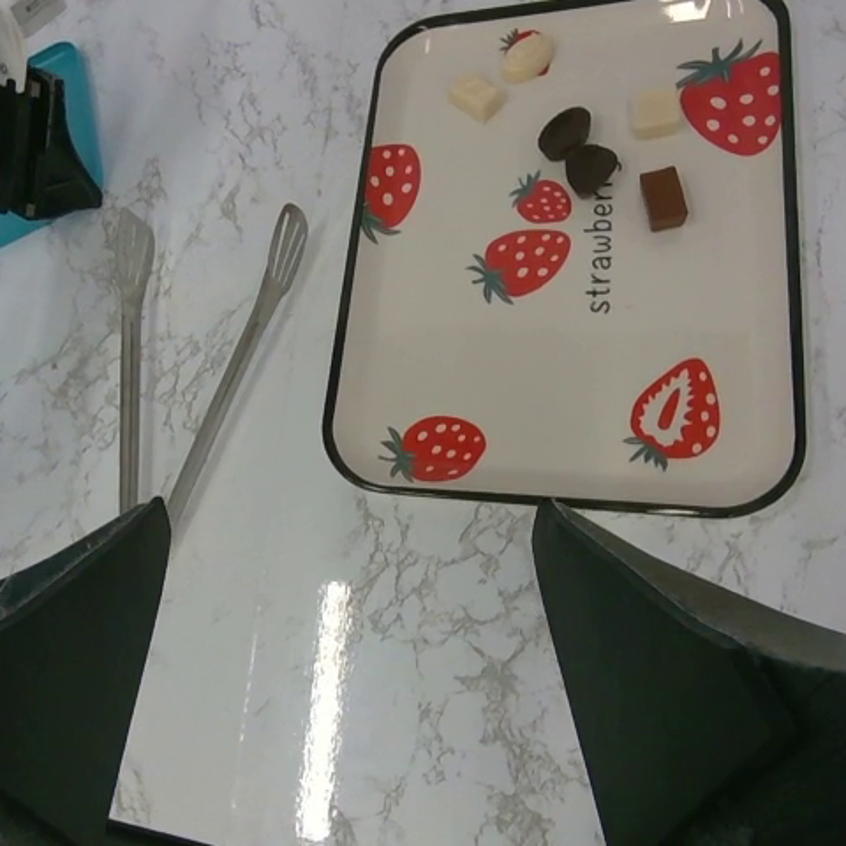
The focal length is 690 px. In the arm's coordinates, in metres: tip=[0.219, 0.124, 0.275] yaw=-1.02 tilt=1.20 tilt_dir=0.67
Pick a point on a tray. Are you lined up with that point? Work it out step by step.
Tray: pixel (631, 383)
Going straight down, the gripper lands at: (495, 598)
Error right in the image ~ 0.087 m
Error up in the image ~ 0.118 m
Image right, in the arm's axes = (cos(yaw), sin(yaw)) = (cos(-1.02), sin(-1.02)) = (0.523, -0.852)
Image up, in the arm's axes = (-sin(yaw), cos(yaw)) = (0.852, 0.523)
Move = error right * image right + error up * image up = 0.087 * (0.523, -0.852) + 0.118 * (0.852, 0.523) = (0.146, -0.012) m
Target = tip + move = (0.219, 0.124) + (0.146, -0.012) = (0.365, 0.112) m
Length of the move = sqrt(0.146**2 + (-0.012)**2) = 0.146 m
Lined up (within 0.02 m)? 0.146 >= 0.02, so no
